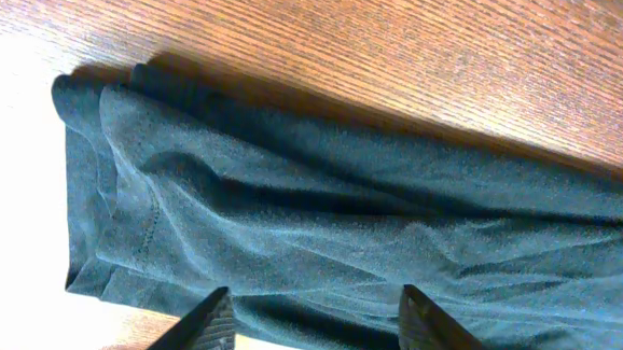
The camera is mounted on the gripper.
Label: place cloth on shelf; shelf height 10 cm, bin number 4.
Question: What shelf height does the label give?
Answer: The label gives a shelf height of 10 cm.

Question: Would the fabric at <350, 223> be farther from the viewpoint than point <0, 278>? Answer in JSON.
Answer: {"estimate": false}

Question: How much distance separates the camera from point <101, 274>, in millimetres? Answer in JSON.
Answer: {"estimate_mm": 186}

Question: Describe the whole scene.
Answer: A dark blue-grey cloth lies in loose folds on a brown wooden surface with visible grain. The tips of two black gripper fingers show at the bottom edge, and bright light washes out the left side of the picture.

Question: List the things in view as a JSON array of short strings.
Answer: ["dark blue-grey cloth", "wooden surface", "black gripper fingers"]

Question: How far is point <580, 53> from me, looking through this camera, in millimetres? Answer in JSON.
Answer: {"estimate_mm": 149}

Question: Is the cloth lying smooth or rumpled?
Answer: Rumpled, with loose folds

